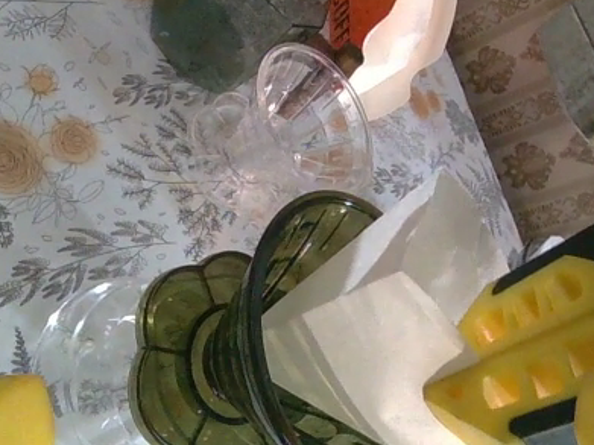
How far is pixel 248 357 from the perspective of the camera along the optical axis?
173mm

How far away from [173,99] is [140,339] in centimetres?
21.8

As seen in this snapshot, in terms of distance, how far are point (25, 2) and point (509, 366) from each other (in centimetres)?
33.1

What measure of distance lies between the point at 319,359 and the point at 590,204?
69.0 centimetres

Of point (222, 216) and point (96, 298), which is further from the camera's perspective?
point (222, 216)

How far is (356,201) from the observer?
0.227 metres

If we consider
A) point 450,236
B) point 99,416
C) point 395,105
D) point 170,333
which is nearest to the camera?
point 450,236

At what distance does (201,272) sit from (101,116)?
15.5 cm

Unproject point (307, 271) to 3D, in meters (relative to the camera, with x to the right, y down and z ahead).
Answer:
(0.004, 0.019, 0.237)

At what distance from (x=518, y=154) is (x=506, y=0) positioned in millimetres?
206

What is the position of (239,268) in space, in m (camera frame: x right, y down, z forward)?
(-0.026, 0.020, 0.270)

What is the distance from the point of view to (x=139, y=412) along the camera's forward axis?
0.725ft

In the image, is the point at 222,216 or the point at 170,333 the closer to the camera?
the point at 170,333

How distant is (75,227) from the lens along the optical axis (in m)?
0.329

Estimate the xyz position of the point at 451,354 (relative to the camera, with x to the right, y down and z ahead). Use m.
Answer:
(0.043, 0.037, 0.167)

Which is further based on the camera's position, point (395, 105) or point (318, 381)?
point (395, 105)

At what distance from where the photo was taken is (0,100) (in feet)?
1.036

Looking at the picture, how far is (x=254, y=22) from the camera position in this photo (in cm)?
36.3

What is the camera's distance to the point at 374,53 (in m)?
0.510

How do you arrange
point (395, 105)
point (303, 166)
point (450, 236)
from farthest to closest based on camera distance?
point (395, 105) > point (303, 166) > point (450, 236)

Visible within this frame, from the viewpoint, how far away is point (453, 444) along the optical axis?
0.592ft

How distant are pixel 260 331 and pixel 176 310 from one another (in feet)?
0.252

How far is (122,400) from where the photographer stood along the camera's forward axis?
32.3cm
